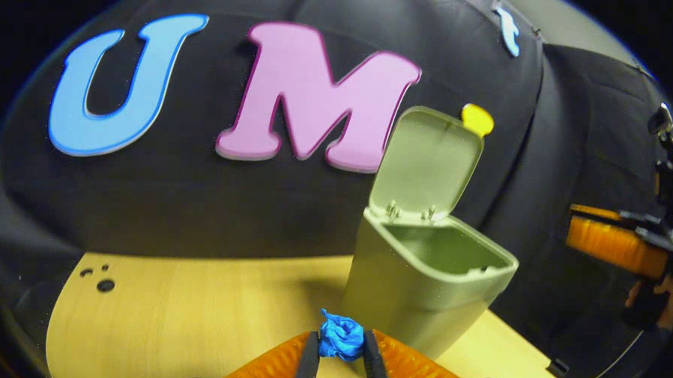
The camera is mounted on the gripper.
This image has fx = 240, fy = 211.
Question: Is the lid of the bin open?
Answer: Yes, it is open.

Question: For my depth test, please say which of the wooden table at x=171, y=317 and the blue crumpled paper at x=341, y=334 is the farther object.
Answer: The wooden table.

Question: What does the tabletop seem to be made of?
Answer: It seems to be made of light-coloured wood.

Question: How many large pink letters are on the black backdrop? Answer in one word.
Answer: One

